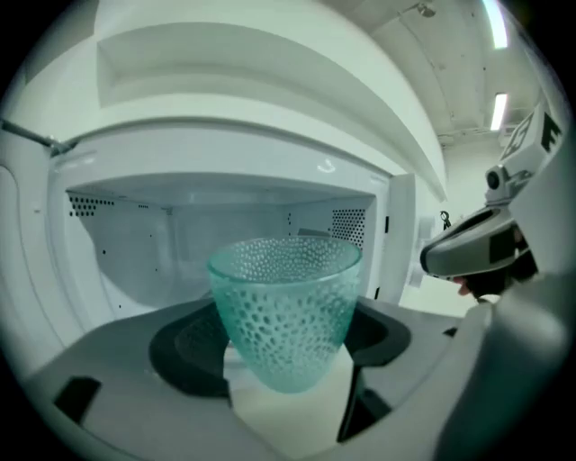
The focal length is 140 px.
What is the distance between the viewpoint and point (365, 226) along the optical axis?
15.5 centimetres

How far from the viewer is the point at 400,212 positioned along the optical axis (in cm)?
14.8

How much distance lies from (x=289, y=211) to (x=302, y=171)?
0.238 m

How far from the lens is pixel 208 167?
64 millimetres

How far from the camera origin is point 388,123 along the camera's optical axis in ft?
1.712

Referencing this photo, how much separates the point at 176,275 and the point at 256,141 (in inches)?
13.20

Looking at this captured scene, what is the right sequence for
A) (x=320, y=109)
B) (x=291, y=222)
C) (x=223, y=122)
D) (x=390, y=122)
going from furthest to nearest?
1. (x=390, y=122)
2. (x=320, y=109)
3. (x=291, y=222)
4. (x=223, y=122)

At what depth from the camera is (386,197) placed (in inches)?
5.92

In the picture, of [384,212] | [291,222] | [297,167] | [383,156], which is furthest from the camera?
[383,156]

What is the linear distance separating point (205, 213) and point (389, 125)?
37.60 inches

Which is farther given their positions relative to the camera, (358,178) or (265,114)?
(265,114)

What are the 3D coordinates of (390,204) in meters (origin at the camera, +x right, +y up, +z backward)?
(0.136, 0.034, -0.156)

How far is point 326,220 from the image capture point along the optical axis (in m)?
0.215

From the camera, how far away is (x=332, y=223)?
20.3cm

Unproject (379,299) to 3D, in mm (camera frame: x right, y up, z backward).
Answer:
(138, -105, -171)

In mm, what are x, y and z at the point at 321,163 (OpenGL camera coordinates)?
(26, 52, -97)

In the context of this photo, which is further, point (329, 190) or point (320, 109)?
point (320, 109)

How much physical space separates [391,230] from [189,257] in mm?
389

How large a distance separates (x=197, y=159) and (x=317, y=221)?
0.204m

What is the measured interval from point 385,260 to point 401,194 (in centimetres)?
9.3

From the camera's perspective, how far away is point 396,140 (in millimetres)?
665

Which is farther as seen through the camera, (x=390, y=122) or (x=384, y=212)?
(x=390, y=122)

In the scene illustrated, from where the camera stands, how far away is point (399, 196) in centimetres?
14.8
